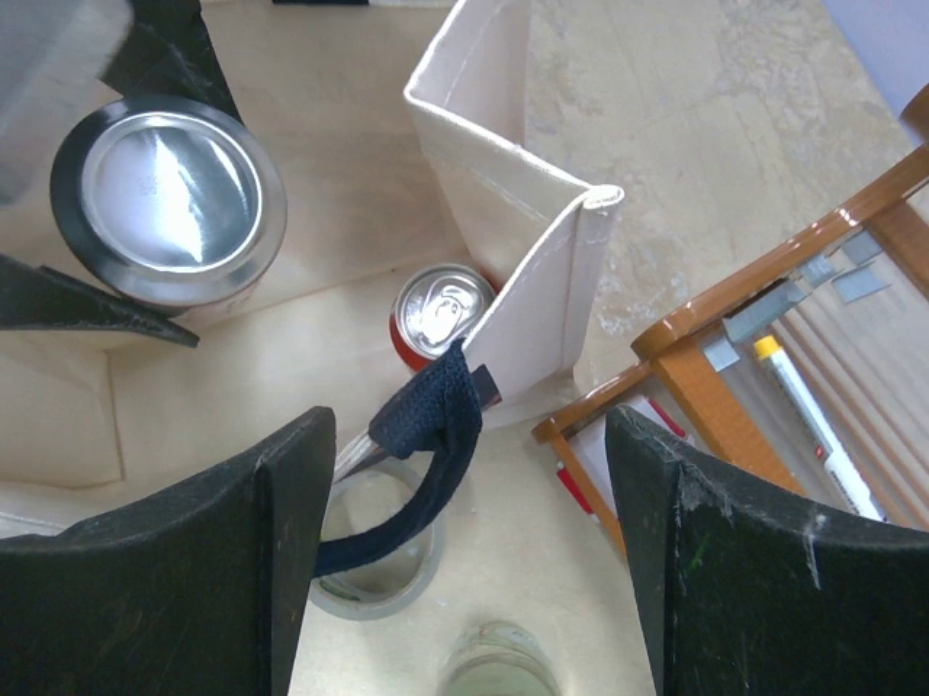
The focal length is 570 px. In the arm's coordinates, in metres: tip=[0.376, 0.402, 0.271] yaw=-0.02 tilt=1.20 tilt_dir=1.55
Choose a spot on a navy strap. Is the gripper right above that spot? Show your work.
Navy strap: at (428, 437)
Where the gripper would land: (471, 436)
Gap right in the picture ≈ -0.014 m
Gap up in the picture ≈ 0.000 m
Picture right, in the arm's axes = (cos(yaw), sin(yaw)) = (cos(-0.02), sin(-0.02)) = (1.000, -0.020)
Picture up, in the arm's axes = (-sin(yaw), cos(yaw)) = (0.020, 1.000)
Move = gap right × picture right + gap up × picture up = -0.014 × (1.000, -0.020) + 0.000 × (0.020, 1.000) = (-0.014, 0.000) m
Target = tip + move = (0.376, 0.402) + (-0.014, 0.000) = (0.362, 0.402) m
Length of the move = √((-0.014)² + 0.000²) = 0.014 m
Lined up (within 0.02 m)? 0.014 < 0.02, so yes
